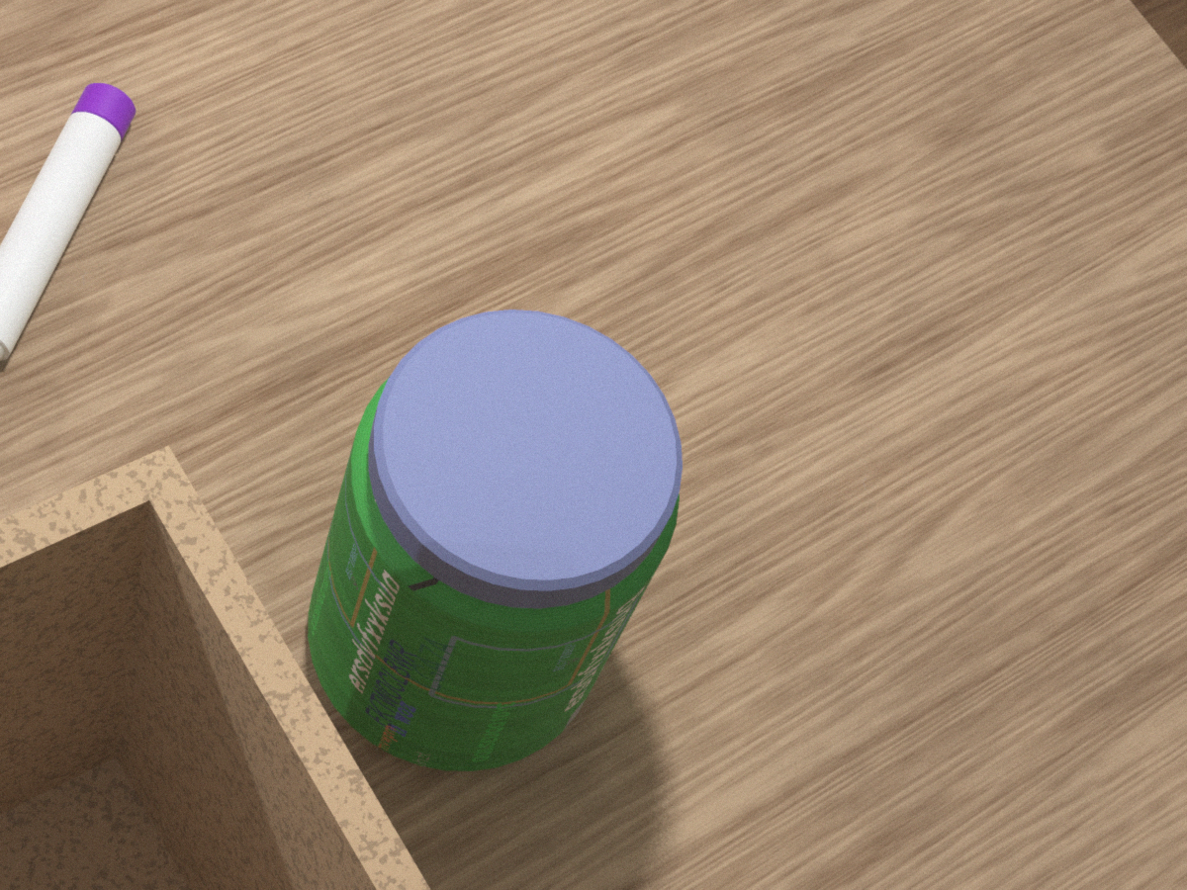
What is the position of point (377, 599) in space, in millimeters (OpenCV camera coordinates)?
(-55, 40, 688)

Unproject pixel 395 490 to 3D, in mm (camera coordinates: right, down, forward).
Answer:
(-49, 11, 657)

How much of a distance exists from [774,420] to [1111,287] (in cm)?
13.2

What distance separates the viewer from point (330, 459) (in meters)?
0.80

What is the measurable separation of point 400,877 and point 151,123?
346mm

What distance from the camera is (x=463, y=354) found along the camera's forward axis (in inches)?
26.68

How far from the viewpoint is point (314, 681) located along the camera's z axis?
768 millimetres

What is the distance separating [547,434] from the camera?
67.2cm

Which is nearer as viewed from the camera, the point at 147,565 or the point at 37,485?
the point at 147,565

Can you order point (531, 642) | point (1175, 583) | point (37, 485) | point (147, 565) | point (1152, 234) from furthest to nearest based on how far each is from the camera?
point (1152, 234)
point (1175, 583)
point (37, 485)
point (531, 642)
point (147, 565)

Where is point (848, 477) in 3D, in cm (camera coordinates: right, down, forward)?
(7.9, 1.0, 83.4)

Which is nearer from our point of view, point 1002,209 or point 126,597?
point 126,597

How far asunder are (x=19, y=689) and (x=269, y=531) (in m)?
0.14

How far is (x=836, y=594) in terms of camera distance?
81.4 cm

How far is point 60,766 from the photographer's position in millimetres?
723

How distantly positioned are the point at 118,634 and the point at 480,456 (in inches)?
3.90

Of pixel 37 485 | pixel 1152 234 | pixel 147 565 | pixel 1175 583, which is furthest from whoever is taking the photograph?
pixel 1152 234

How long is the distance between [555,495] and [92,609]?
0.12m

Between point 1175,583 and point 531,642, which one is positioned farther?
point 1175,583

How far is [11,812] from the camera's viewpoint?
730mm

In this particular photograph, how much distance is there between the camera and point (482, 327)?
0.68 m

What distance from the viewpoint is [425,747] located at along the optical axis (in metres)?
0.74

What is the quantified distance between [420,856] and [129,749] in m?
0.09
